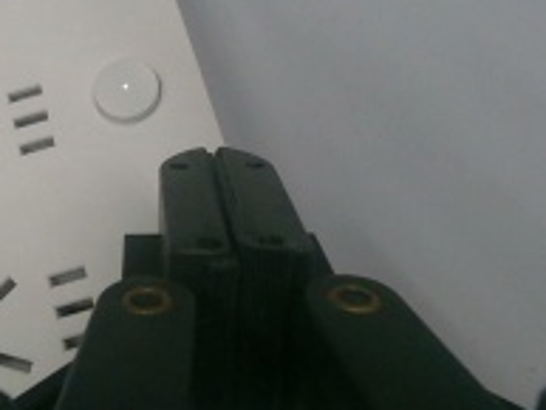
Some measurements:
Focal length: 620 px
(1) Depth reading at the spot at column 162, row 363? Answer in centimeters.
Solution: 6.1 centimeters
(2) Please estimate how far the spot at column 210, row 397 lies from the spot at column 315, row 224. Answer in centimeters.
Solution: 8.6 centimeters
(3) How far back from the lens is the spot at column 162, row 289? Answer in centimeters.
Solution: 7.1 centimeters
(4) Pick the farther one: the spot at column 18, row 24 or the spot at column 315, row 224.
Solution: the spot at column 315, row 224
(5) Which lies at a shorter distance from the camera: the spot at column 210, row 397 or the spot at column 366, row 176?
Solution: the spot at column 210, row 397
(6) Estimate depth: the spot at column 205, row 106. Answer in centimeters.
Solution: 12.9 centimeters
